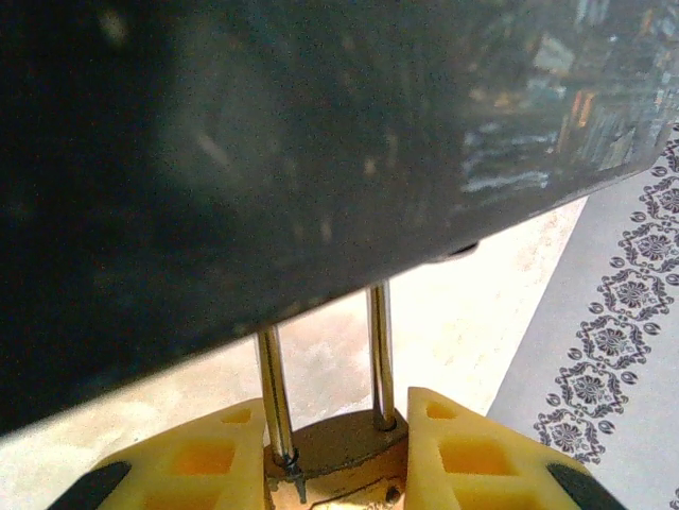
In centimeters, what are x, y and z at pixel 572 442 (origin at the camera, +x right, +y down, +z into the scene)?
(26.9, 20.6, 46.3)

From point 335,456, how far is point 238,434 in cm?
2.0

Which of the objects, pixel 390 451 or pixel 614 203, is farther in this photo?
pixel 614 203

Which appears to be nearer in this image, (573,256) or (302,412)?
(302,412)

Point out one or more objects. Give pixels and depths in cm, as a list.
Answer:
- shackle (379, 352): 8.2 cm
- padlock (340, 456): 7.8 cm

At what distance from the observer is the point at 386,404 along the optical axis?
0.272 feet

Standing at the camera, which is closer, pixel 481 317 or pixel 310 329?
pixel 310 329

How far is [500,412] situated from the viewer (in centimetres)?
50.9

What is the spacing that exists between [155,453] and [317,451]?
0.030 metres

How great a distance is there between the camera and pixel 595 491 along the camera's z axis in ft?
0.183

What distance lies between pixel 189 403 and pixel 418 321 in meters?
0.144

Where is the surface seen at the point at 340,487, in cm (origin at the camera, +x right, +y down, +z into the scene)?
(0.1, 4.2, 7.7)

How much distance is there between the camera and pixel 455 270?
0.256 meters

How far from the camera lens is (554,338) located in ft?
1.646

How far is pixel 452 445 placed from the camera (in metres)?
0.070

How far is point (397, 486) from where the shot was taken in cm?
8.0

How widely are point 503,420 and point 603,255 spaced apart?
233 mm

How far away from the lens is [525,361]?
511 millimetres
